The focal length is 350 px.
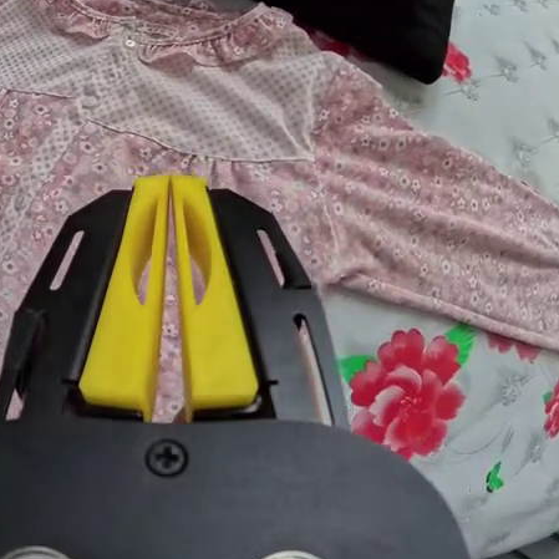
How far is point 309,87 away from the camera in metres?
0.327

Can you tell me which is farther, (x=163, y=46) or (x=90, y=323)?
(x=163, y=46)

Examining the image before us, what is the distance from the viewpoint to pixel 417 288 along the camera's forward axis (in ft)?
1.104

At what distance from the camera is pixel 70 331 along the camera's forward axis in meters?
0.064

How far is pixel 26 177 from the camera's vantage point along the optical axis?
0.880 ft

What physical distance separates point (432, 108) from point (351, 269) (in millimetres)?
229

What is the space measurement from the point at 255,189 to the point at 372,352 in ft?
0.606

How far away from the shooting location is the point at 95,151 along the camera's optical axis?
11.36 inches

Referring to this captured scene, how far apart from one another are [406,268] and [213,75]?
272 millimetres

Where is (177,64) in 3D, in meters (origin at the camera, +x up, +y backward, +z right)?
(0.226, -0.310, -0.097)

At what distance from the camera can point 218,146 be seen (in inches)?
12.23

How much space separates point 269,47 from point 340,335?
0.298m

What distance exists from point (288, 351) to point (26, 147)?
351 mm

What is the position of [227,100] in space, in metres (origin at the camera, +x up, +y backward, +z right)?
(0.178, -0.318, -0.045)

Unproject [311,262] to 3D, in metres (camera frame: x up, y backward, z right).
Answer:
(0.015, -0.317, 0.029)

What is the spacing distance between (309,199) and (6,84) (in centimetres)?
36.1

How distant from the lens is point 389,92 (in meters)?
0.373

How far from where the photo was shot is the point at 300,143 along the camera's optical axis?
0.329 m

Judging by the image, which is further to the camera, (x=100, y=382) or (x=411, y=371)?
(x=411, y=371)

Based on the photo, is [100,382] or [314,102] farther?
[314,102]

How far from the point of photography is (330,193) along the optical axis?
33.2 cm
